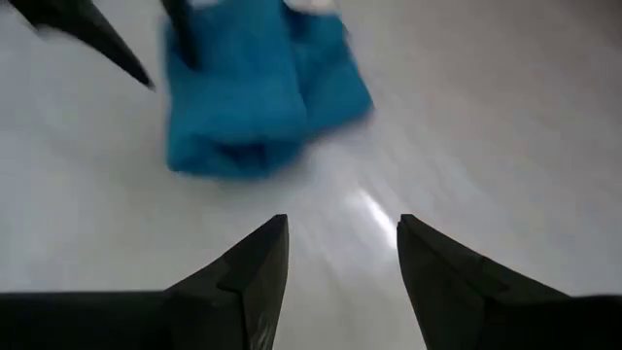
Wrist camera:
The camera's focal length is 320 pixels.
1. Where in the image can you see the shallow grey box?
No shallow grey box in view, so I can't say.
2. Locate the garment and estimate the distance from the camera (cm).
column 254, row 97, 22.9 cm
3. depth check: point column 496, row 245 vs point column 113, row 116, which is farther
point column 113, row 116
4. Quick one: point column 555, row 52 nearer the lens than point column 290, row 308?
no
